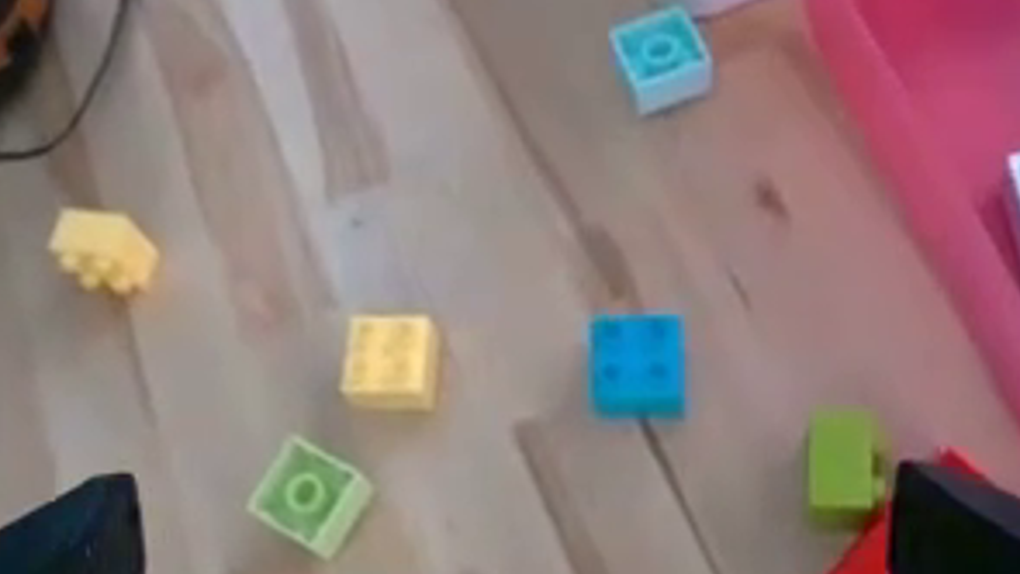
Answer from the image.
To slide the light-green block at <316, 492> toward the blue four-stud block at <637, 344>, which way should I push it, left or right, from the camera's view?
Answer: right
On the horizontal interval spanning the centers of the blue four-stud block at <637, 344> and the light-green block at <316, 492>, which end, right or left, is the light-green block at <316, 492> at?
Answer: left
